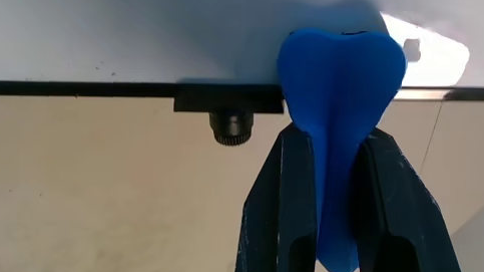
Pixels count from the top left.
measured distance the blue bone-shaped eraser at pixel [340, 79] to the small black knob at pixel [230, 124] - 45 millimetres
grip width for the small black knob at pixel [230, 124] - 14 millimetres
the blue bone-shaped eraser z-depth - 107 millimetres
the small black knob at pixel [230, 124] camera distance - 133 millimetres
